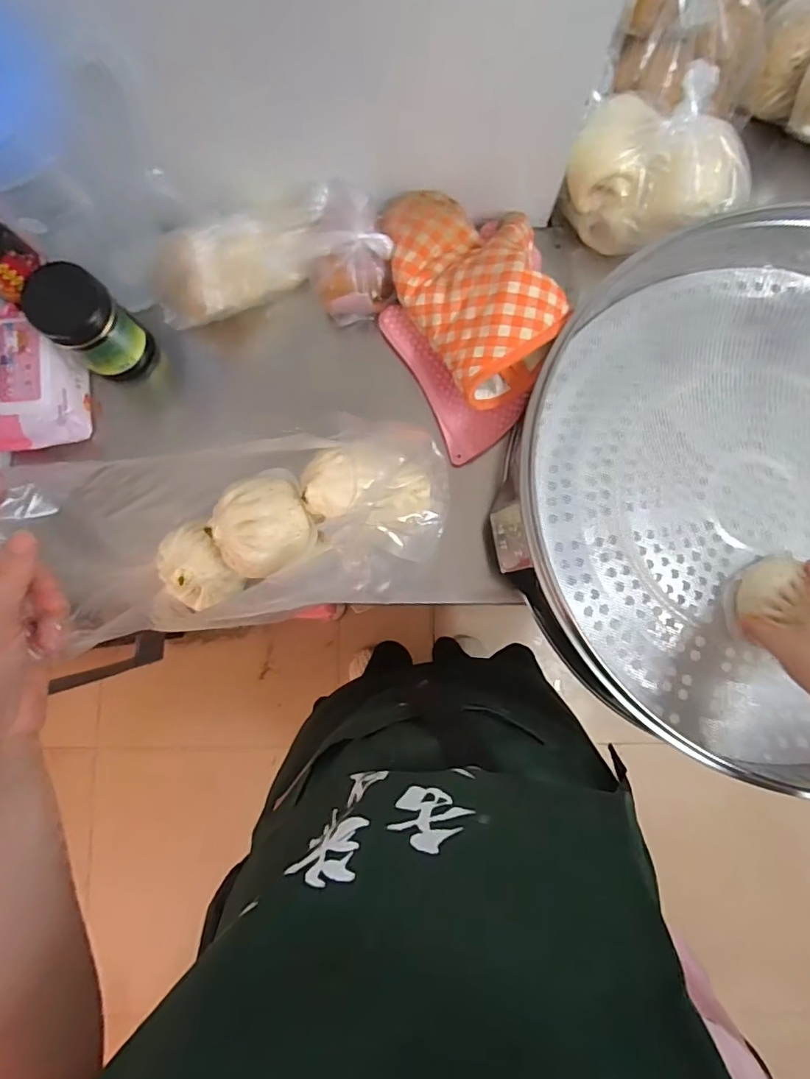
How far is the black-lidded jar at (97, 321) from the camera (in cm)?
52.8
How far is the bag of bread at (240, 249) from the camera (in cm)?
52.0
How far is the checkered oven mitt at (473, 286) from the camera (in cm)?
49.1
